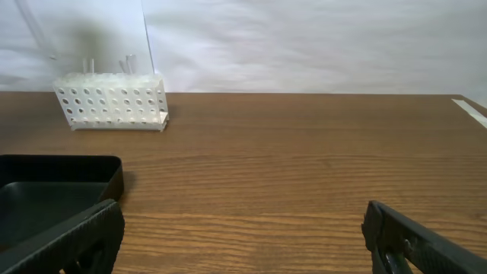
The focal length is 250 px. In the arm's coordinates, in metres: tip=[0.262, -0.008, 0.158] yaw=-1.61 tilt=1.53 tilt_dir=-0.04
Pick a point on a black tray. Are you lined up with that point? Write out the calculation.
Black tray: at (53, 186)
Spot straight below the gripper: below the image
Offset right in the image: about -0.266 m
Offset up in the image: about 0.188 m
Image right, in the arm's axes = (cos(yaw), sin(yaw)) = (cos(-1.61), sin(-1.61)) = (-0.039, -0.999)
Image up, in the arm's axes = (-sin(yaw), cos(yaw)) = (0.999, -0.039)
Move = offset right * image right + offset up * image up = -0.266 * (-0.039, -0.999) + 0.188 * (0.999, -0.039) = (0.198, 0.258) m
New position = tip + move = (0.262, -0.008) + (0.198, 0.258) = (0.460, 0.250) m
Length of the move = sqrt(0.198^2 + 0.258^2) = 0.325 m
Lined up (within 0.02 m)? 0.325 >= 0.02, so no
